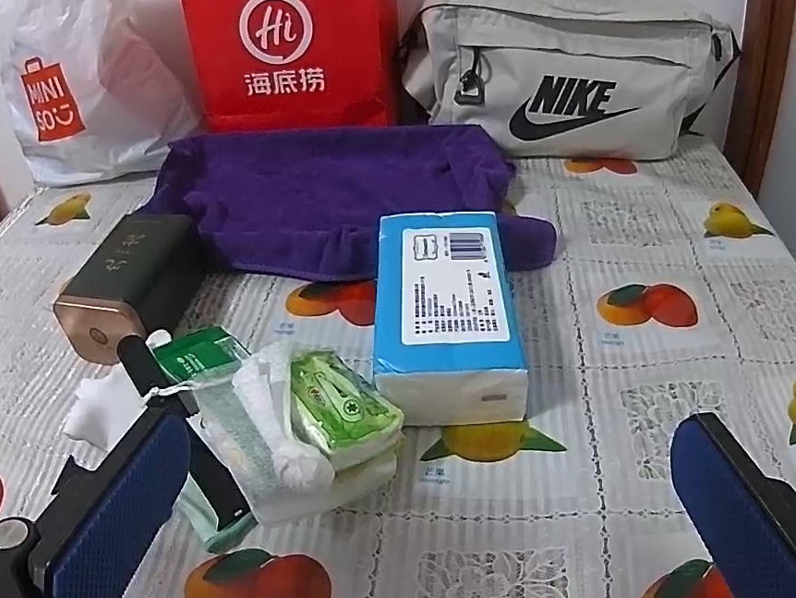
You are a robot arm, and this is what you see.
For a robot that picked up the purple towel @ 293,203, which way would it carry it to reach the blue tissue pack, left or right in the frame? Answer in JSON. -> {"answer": "right"}
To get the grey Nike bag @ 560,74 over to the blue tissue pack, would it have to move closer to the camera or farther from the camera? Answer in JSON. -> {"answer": "closer"}
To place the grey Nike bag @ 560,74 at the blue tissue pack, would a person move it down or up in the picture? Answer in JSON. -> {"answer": "down"}
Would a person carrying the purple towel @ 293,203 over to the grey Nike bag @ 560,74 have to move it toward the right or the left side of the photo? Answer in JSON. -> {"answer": "right"}
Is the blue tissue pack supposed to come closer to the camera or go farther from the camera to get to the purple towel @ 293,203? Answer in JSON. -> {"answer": "farther"}
